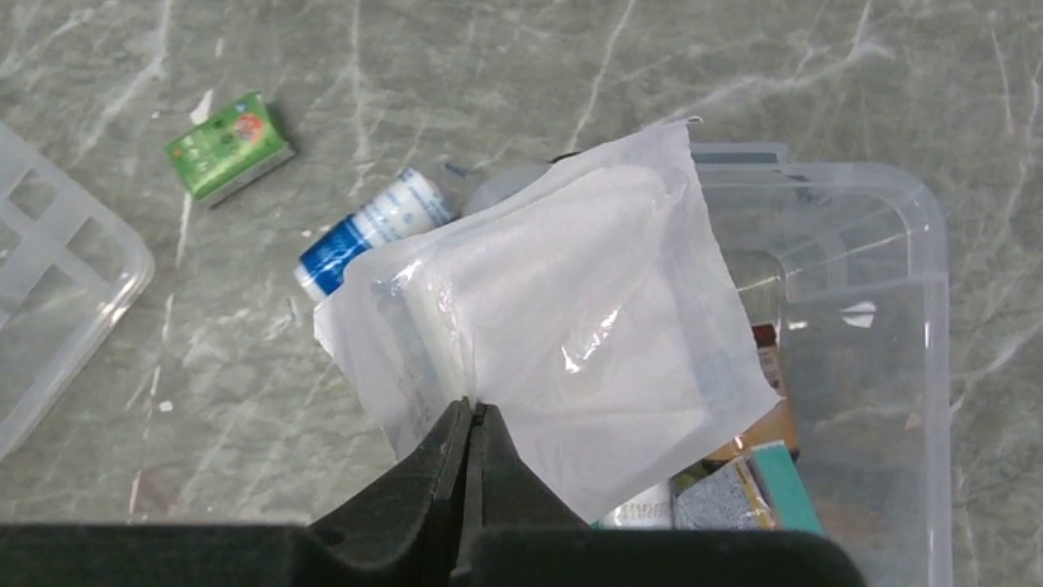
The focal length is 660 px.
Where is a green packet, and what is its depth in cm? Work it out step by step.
Position in the image: (226, 152)
Edges: (182, 178), (273, 123)
Size in the image = √((273 - 182)² + (178 - 123)²) = 106 px
True size ≈ 5.6 cm
Distance = focal length × true size / size in the image = 660 × 5.6 / 106 = 34.9 cm
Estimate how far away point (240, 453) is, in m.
0.352
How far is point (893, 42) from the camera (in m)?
0.344
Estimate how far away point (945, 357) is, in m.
0.220
